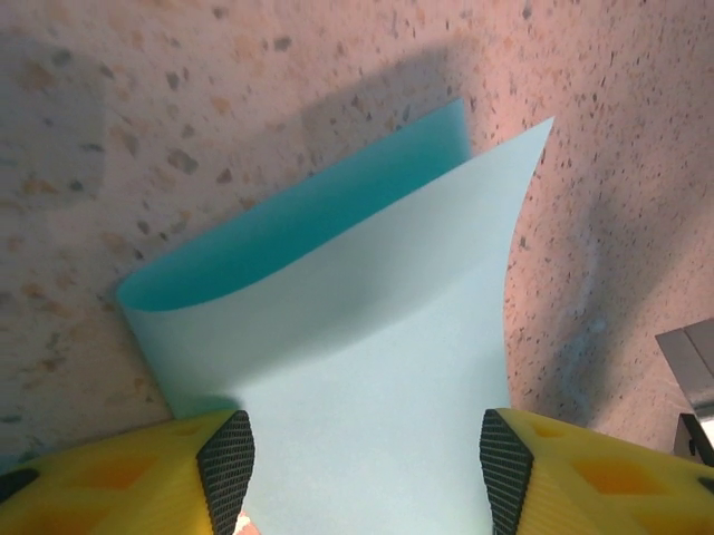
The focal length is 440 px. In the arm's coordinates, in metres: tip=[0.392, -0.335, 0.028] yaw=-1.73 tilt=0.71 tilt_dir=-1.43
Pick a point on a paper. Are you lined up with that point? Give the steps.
Paper: pixel (360, 356)
Where the gripper would land if it went straight down: (320, 393)
Error right in the picture ≈ 0.013 m
Error up in the picture ≈ 0.006 m
Picture right, in the arm's axes = (cos(yaw), sin(yaw)) = (cos(-1.73), sin(-1.73)) = (-0.159, -0.987)
Picture up, in the arm's axes = (-sin(yaw), cos(yaw)) = (0.987, -0.159)
Move = error right × picture right + error up × picture up = 0.013 × (-0.159, -0.987) + 0.006 × (0.987, -0.159) = (0.004, -0.014) m
Target = tip + move = (0.392, -0.335) + (0.004, -0.014) = (0.396, -0.349) m
Distance to move = √(0.004² + (-0.014)²) = 0.015 m
Lined up (within 0.02 m)? 0.015 < 0.02, so yes
